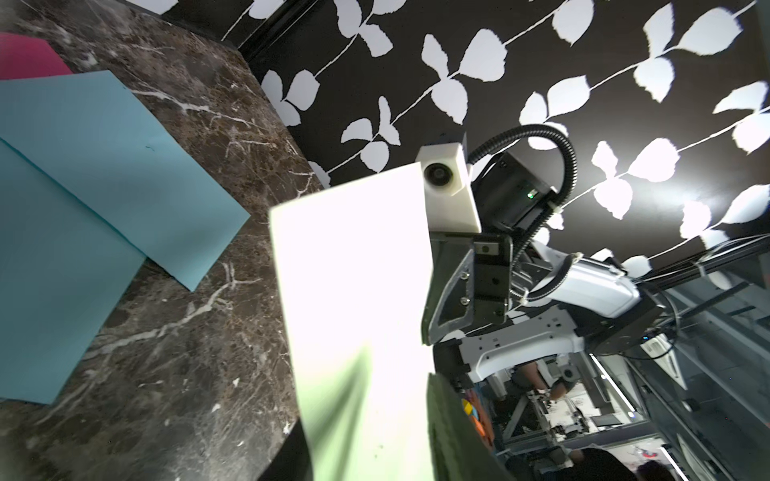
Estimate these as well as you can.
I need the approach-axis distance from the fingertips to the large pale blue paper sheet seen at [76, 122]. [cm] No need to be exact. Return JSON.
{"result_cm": 21}
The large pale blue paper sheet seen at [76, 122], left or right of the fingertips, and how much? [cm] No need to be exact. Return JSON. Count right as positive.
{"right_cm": -28}
